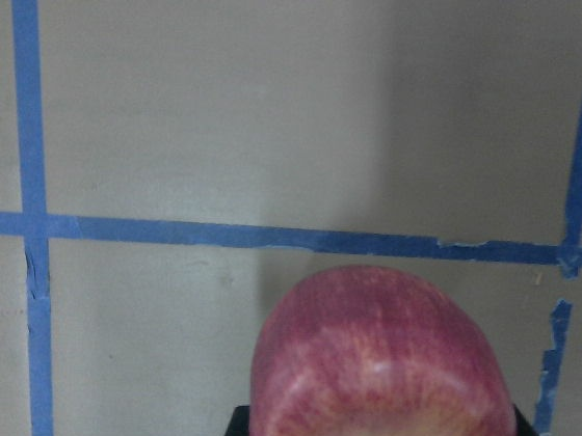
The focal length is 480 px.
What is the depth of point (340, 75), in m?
0.202
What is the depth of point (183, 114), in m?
0.201
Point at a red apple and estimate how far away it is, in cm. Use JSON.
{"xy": [381, 400], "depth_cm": 11.5}
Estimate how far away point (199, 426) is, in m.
0.229
